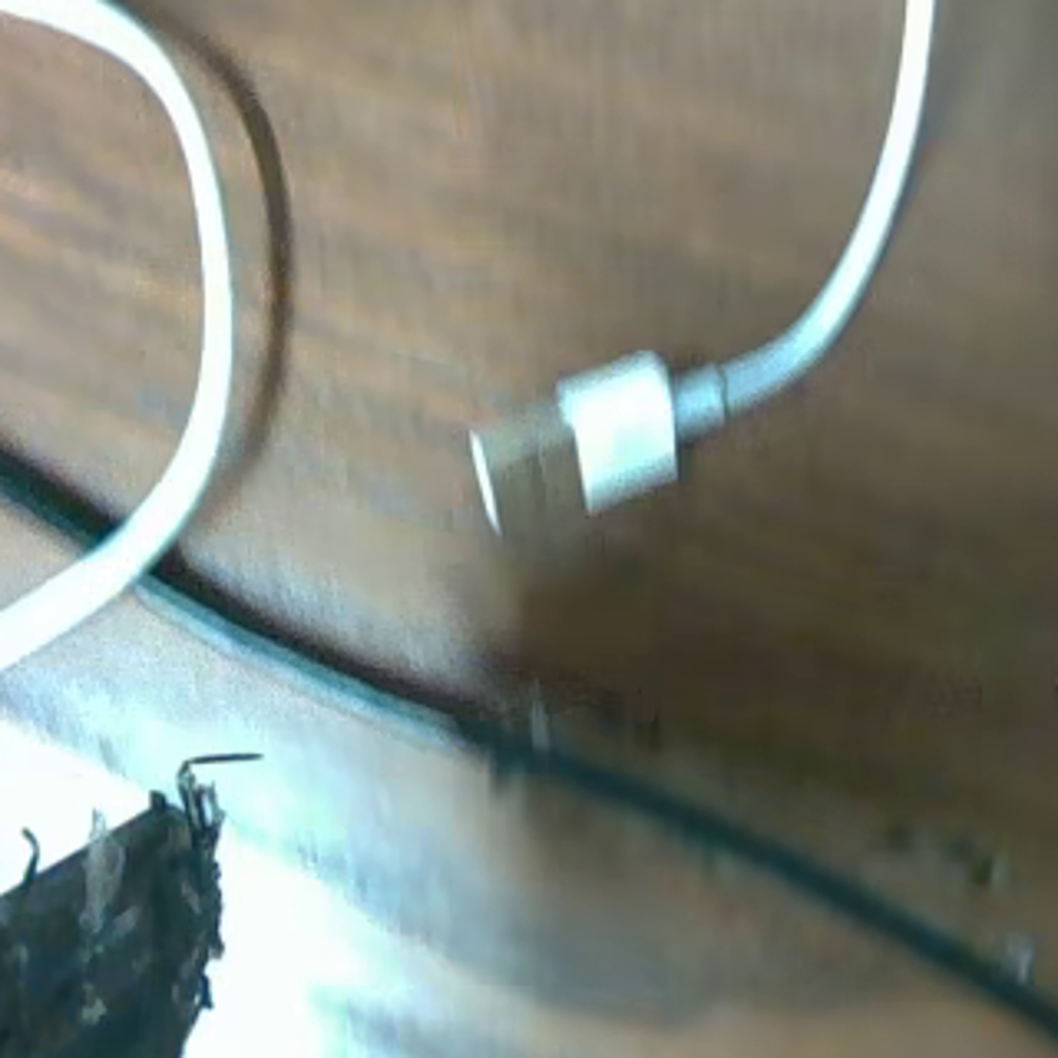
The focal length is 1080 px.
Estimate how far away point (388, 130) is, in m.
0.149
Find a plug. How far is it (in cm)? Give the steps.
Location: (580, 454)
Edge pixels: (483, 489), (674, 406)
Size in pixels = sqrt((674 - 483)^2 + (489 - 406)^2) = 208 px
True size ≈ 2.9 cm
Distance from the camera = focal length * true size / size in pixels = 1080 * 2.9 / 208 = 15.1 cm
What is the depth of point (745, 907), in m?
0.145
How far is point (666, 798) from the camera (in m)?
0.145
